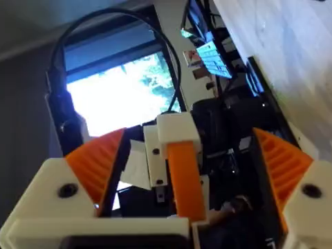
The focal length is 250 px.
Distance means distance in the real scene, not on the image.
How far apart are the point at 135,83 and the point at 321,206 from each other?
9.655 ft

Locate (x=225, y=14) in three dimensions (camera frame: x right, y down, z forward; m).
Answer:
(0.132, -0.242, 0.545)

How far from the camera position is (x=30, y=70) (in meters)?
2.590

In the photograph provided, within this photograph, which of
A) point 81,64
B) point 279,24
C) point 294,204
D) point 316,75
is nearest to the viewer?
point 294,204

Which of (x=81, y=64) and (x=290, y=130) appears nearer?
(x=290, y=130)

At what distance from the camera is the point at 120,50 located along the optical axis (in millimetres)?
2879

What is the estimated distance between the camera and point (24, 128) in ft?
8.268

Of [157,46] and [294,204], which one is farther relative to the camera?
[157,46]

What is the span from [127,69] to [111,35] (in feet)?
1.325

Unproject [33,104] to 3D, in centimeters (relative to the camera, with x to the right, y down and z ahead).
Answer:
(-128.3, -20.0, 256.1)

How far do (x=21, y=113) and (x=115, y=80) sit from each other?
99.0cm

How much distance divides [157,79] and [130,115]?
1.709ft

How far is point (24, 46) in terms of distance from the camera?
8.451 ft

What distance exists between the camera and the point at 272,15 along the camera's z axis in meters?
0.301

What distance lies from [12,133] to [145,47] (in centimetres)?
160.1

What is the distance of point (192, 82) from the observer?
272.6 cm

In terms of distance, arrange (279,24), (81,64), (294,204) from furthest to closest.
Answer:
(81,64) → (279,24) → (294,204)

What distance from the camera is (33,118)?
8.348ft

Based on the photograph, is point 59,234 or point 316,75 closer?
point 59,234

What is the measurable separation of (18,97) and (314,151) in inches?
109.42

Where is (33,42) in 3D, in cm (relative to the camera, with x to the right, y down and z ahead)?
(-130.4, -81.4, 259.1)

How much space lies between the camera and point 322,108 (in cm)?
25.5

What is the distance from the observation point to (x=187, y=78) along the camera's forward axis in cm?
272.6
